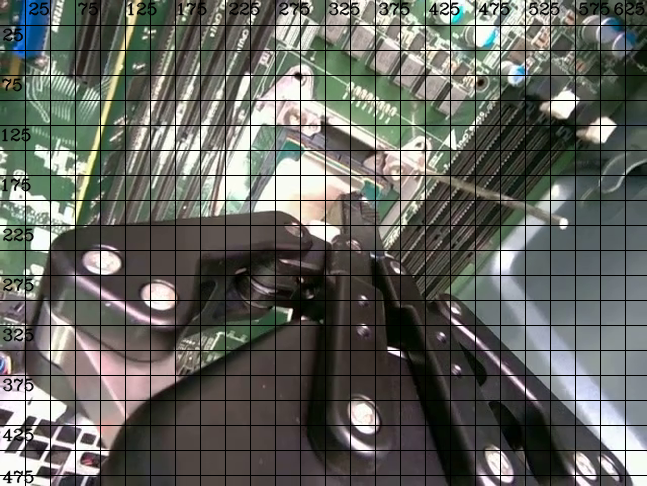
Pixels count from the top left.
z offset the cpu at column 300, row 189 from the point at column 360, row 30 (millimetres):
29
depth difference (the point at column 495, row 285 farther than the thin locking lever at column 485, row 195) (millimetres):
62
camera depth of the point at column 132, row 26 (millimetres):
108
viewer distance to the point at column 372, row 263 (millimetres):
133
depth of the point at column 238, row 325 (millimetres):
208
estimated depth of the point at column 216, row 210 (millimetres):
172
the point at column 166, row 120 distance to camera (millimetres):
151
